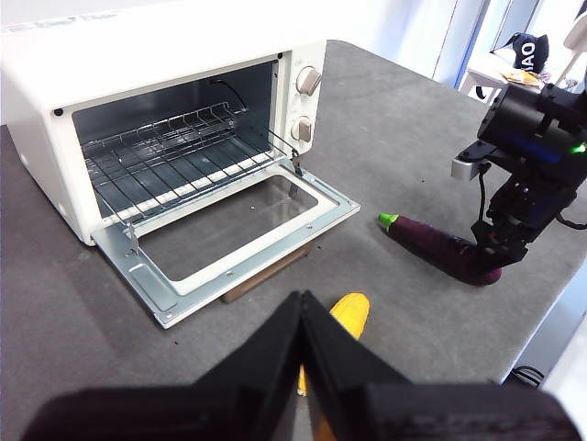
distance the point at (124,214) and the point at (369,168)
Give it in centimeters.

39.4 cm

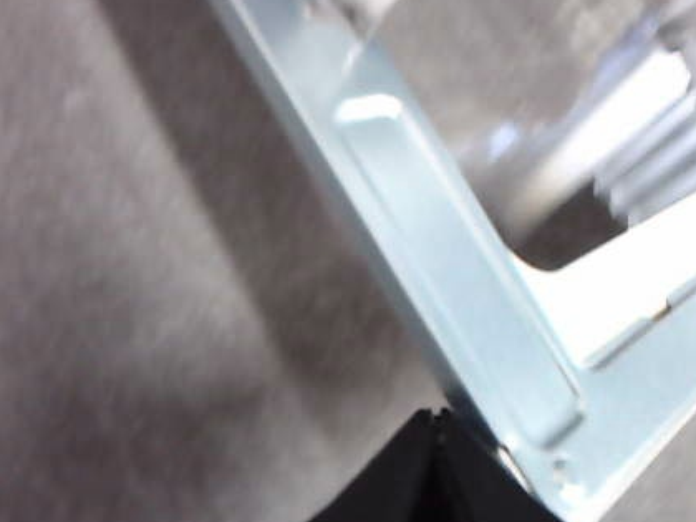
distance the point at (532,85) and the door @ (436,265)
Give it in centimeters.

17.9 cm

